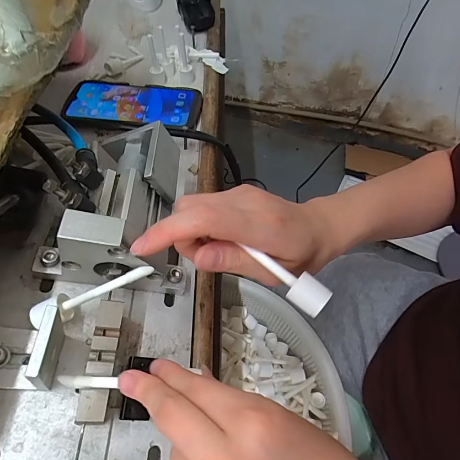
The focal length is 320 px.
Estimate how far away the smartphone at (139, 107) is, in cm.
41.5
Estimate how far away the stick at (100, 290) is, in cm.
21.6
